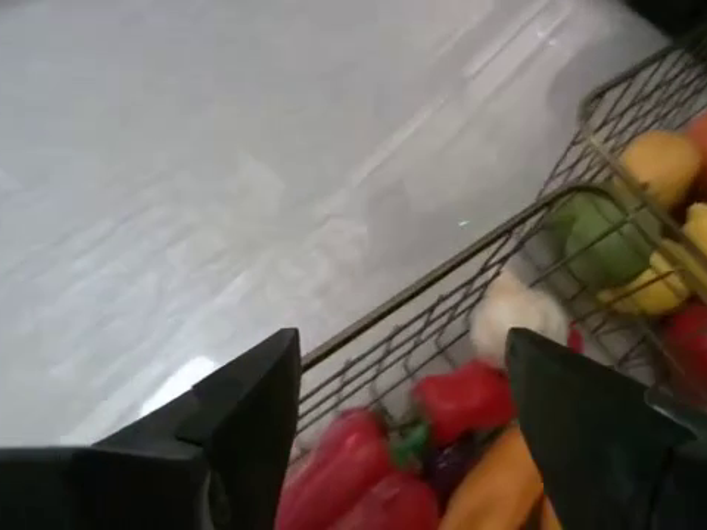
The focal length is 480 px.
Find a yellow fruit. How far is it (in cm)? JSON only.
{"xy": [660, 156], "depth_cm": 32.5}
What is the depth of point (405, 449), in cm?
22.4
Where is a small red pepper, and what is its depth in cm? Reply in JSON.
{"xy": [346, 464], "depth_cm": 21.4}
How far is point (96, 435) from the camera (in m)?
0.243
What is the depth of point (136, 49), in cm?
33.5
